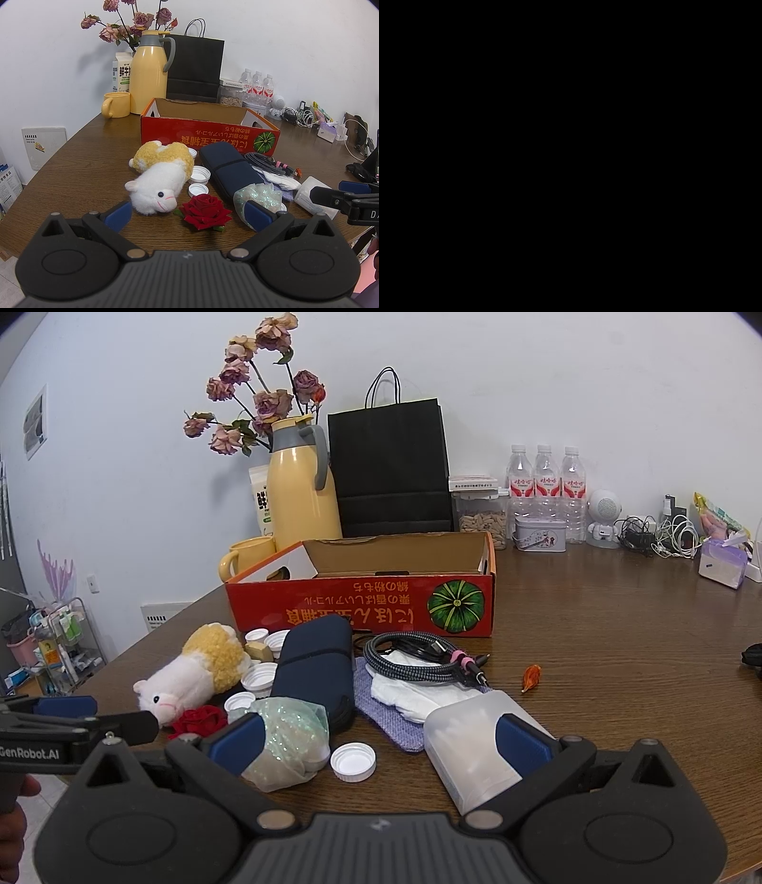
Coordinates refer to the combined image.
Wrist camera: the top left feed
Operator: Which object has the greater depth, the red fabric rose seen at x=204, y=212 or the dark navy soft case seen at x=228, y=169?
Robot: the dark navy soft case
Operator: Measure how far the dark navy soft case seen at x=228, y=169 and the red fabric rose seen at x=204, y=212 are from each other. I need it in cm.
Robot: 10.3 cm
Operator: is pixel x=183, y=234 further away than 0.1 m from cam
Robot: yes
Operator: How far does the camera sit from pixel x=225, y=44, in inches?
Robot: 28.1 in
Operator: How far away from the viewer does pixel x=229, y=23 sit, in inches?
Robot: 25.9 in
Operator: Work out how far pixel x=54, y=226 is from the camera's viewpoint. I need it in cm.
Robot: 7.1 cm
